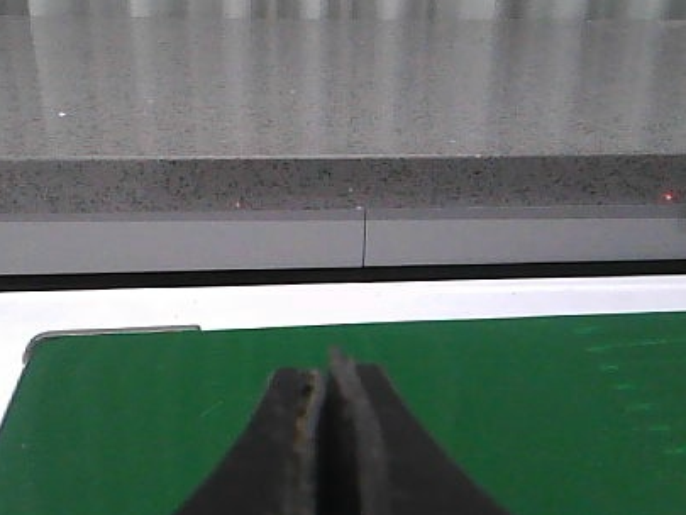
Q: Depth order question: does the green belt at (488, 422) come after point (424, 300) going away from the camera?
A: no
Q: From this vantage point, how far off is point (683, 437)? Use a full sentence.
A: Point (683, 437) sits 0.326 meters from the camera.
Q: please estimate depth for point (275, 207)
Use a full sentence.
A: Along the camera's viewing axis, point (275, 207) is 0.574 meters out.
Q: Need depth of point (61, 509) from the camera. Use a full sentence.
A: Point (61, 509) is at a depth of 0.284 meters.
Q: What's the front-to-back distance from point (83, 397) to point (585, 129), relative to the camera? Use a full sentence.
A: Depth-wise, point (585, 129) exceeds point (83, 397) by 0.288 meters.
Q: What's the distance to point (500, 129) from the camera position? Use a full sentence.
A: The depth of point (500, 129) is 0.628 meters.
